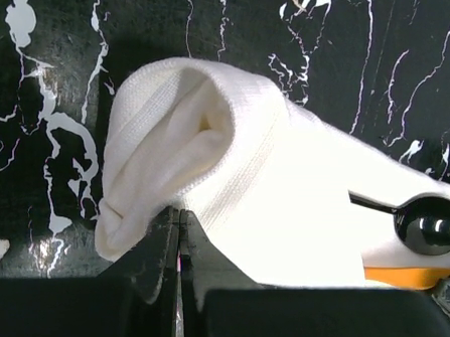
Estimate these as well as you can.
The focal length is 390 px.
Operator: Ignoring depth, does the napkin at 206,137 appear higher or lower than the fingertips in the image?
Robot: higher
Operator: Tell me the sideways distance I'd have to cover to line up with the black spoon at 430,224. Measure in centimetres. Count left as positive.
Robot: -14.9
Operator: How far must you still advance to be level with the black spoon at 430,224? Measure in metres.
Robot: 0.046
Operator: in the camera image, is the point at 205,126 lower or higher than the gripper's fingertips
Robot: higher
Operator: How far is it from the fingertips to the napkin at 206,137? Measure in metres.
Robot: 0.041
